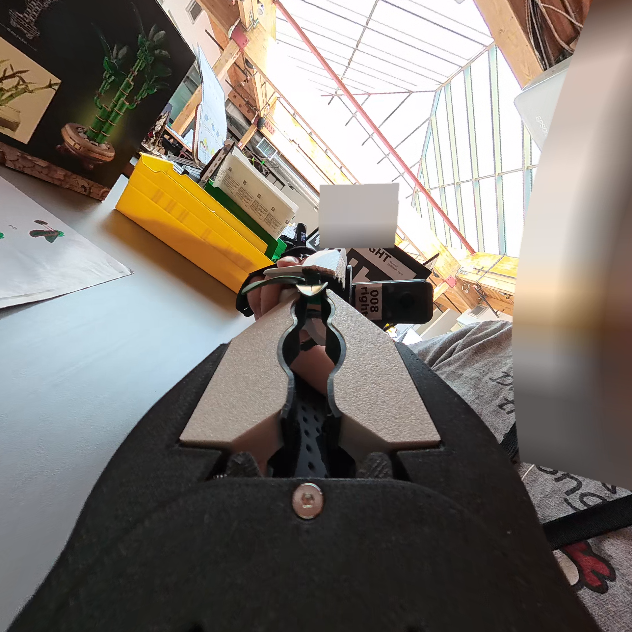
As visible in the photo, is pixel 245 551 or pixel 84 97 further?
pixel 84 97

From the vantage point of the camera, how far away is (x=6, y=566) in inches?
4.17

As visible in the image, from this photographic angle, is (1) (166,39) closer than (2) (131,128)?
Yes

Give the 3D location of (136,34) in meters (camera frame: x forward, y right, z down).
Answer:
(0.320, -0.217, -0.340)

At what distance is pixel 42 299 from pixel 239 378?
0.234 meters

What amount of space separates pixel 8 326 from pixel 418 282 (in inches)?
12.59

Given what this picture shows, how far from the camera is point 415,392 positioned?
7.6cm

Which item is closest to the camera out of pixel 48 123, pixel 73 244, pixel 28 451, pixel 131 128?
pixel 28 451

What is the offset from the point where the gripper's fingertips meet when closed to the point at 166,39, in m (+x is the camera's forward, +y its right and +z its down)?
(0.193, -0.194, -0.347)

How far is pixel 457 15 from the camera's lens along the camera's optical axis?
3.948 metres

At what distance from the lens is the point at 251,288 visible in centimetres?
15.3

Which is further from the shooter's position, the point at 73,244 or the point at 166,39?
the point at 166,39

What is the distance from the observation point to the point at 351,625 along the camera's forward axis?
3.7 centimetres

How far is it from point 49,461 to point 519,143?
6.494 metres

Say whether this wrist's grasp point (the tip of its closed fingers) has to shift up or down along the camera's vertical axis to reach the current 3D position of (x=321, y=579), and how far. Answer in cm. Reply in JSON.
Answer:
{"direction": "down", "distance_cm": 5.5}

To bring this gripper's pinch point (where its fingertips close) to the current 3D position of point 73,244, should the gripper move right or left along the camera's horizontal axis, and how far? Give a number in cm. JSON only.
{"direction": "left", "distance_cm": 26.7}

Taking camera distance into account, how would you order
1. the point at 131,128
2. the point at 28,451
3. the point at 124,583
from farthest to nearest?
the point at 131,128, the point at 28,451, the point at 124,583

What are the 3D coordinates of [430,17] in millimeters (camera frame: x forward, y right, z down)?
(4194, 1809, -4715)

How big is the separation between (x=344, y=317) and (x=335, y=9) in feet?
23.800

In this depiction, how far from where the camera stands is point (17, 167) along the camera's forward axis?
12.62 inches

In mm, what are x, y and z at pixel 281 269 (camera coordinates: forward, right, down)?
(154, -20, -27)

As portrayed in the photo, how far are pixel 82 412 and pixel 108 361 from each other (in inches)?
2.04

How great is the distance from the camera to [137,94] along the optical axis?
0.363m

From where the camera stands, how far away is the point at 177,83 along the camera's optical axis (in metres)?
0.393

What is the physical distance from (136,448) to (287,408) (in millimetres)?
37

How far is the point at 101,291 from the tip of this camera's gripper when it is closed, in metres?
0.245

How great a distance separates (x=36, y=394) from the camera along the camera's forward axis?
159 millimetres
